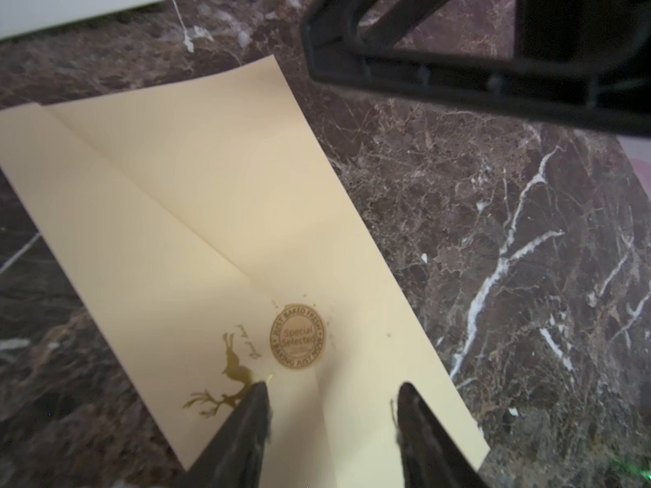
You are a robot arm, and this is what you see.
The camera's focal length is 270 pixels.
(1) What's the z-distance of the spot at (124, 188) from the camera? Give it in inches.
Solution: 4.0 in
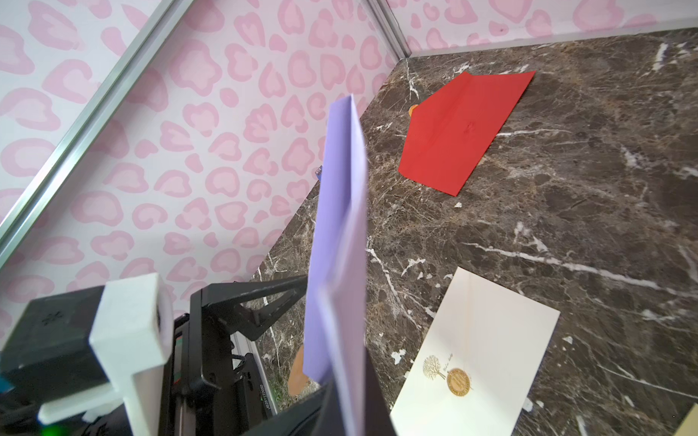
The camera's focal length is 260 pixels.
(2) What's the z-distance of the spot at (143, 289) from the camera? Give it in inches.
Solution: 4.3 in
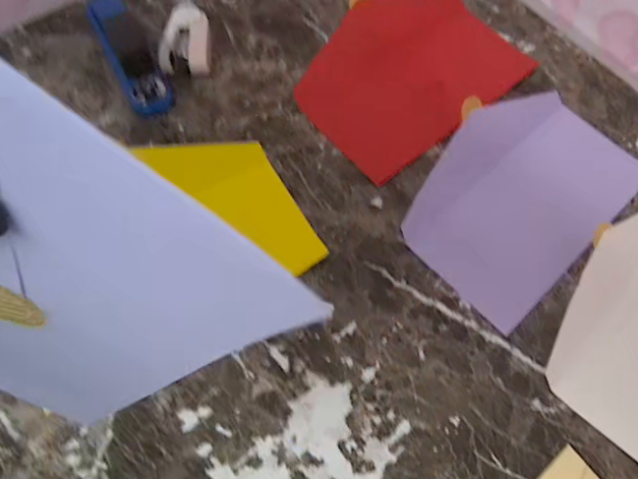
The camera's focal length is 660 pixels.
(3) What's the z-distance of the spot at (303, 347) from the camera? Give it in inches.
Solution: 20.1 in
